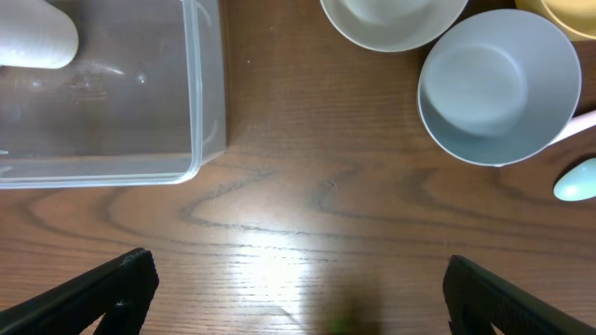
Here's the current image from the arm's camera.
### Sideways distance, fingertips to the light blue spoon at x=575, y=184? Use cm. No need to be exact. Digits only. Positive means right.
25

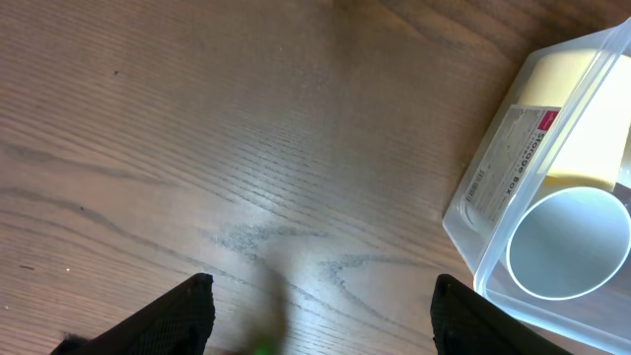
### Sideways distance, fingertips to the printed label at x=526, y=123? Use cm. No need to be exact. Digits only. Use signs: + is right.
14

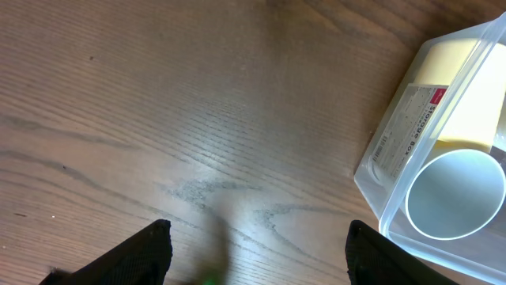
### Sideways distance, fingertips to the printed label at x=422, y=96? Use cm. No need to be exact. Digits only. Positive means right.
14

